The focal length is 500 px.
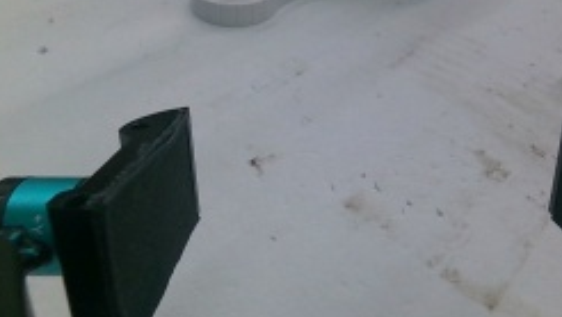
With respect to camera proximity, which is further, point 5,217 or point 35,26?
point 35,26

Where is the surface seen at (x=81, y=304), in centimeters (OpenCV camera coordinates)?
(-2.9, 2.1, 7.7)

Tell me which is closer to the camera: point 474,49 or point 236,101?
point 236,101

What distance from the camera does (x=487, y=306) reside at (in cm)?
18.9

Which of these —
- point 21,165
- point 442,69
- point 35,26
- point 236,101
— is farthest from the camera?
point 35,26

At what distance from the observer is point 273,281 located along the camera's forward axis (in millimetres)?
197

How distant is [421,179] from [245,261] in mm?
93

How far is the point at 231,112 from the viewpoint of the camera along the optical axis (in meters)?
0.267

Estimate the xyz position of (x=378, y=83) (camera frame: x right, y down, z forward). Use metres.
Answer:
(0.058, -0.045, 0.288)

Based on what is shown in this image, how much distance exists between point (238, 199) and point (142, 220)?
5.59 inches

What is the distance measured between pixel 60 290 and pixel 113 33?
17.9 cm

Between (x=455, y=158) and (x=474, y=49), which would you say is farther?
(x=474, y=49)

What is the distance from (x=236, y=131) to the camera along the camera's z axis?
0.841 feet

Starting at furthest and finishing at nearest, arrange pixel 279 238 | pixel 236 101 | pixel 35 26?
pixel 35 26 > pixel 236 101 > pixel 279 238

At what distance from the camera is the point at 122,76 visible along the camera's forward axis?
0.287 meters

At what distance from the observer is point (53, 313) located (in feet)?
0.616

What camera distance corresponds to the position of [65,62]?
0.969ft

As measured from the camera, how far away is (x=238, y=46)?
311mm

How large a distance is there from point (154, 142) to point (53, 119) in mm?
194

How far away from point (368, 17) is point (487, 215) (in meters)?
0.178

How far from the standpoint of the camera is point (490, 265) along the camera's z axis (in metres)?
0.201

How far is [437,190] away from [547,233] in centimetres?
5.2

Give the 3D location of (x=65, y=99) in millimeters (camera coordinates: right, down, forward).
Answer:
(-113, -32, 272)
